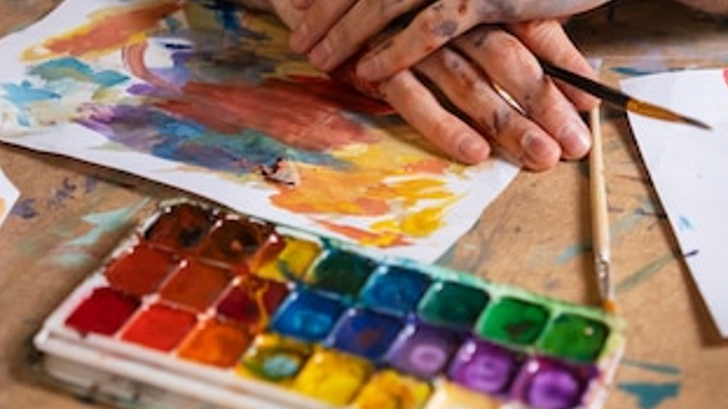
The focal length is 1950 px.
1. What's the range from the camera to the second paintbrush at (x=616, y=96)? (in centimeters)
87.6 cm.
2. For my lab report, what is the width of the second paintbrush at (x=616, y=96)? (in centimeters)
0.8 cm.
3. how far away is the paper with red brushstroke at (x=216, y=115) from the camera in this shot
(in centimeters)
89.4 cm.
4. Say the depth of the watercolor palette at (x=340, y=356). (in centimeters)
73.7 cm.
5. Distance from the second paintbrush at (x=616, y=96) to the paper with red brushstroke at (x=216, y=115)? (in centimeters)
18.3 cm.
